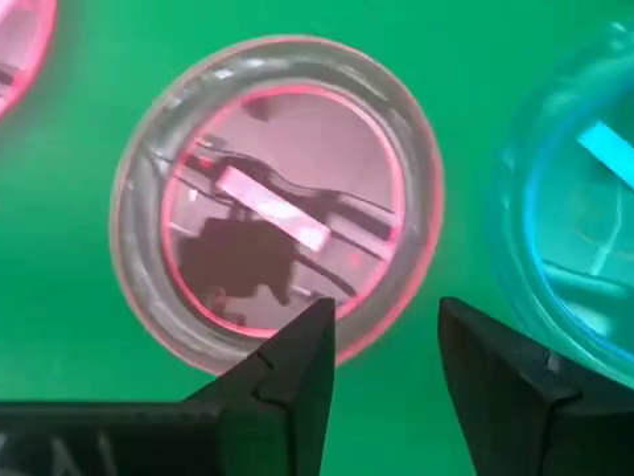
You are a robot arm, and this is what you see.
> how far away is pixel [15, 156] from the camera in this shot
25.9 cm
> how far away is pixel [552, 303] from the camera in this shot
16.1 cm
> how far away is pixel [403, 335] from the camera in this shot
17.7 cm
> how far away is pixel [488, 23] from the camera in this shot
19.0 cm
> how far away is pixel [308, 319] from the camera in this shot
9.1 cm
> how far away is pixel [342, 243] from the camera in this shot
19.1 cm
